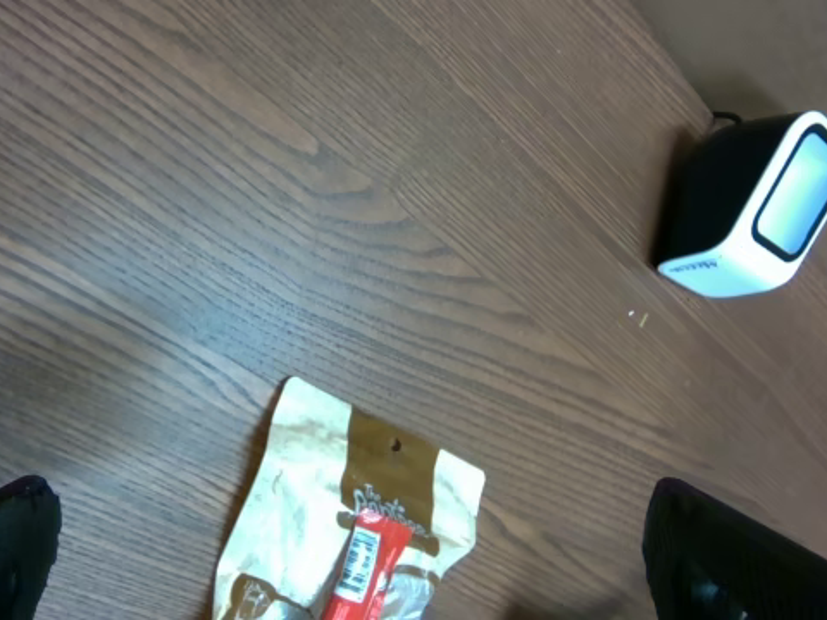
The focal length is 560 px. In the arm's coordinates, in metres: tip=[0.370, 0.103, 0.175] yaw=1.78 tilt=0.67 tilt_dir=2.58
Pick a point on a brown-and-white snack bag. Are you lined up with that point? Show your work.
Brown-and-white snack bag: pixel (345, 465)
Going straight down, the gripper lands at: (149, 382)
Offset right in the picture ≈ 0.095 m
Offset up in the picture ≈ -0.046 m
Picture right, in the arm's axes = (cos(yaw), sin(yaw)) = (cos(1.78), sin(1.78)) = (-0.208, 0.978)
Picture up, in the arm's axes = (-sin(yaw), cos(yaw)) = (-0.978, -0.208)
Move = offset right × picture right + offset up × picture up = 0.095 × (-0.208, 0.978) + (-0.046) × (-0.978, -0.208) = (0.025, 0.102) m
Target = tip + move = (0.370, 0.103) + (0.025, 0.102) = (0.395, 0.205) m
Distance to move = √(0.025² + 0.102²) = 0.105 m
Lined up (within 0.02 m)? 0.105 ≥ 0.02, so no
